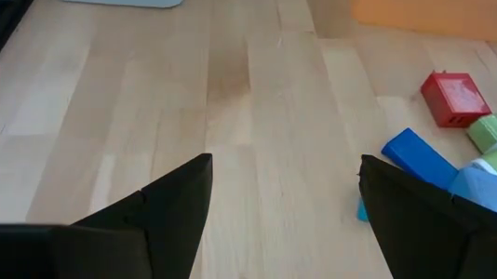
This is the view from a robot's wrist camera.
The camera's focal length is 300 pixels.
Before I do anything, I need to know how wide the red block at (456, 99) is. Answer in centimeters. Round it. roughly 5 cm
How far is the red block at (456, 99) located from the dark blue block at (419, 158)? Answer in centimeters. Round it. roughly 9 cm
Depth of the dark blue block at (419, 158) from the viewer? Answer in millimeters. roughly 276 mm
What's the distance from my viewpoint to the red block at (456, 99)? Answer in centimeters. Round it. roughly 31 cm
